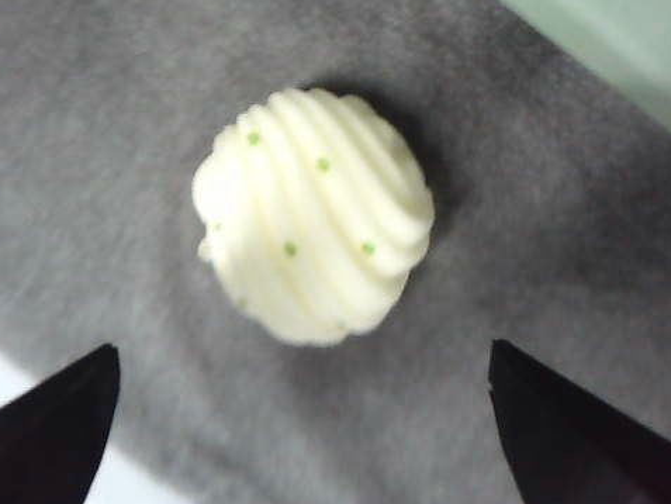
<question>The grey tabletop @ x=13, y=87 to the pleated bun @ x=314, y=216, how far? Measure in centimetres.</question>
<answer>9.3 centimetres</answer>
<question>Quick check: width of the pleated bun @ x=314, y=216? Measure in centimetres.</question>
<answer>5.5 centimetres</answer>
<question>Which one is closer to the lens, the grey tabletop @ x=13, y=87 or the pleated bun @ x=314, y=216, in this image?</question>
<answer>the pleated bun</answer>
